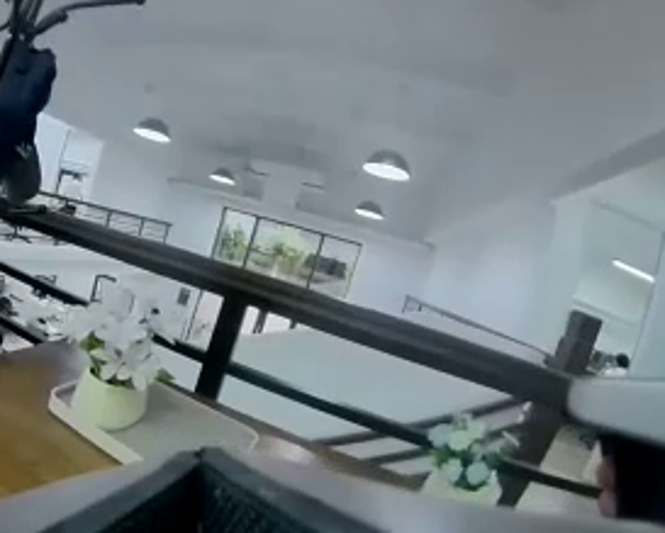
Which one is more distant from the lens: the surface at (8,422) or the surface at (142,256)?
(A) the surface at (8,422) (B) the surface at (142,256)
B
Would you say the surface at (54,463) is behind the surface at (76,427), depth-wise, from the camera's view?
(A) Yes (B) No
B
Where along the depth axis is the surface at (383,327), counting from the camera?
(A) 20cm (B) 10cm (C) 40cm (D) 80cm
D
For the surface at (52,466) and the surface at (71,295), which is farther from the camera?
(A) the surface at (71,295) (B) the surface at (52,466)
A
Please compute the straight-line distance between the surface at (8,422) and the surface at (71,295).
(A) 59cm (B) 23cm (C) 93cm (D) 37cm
A
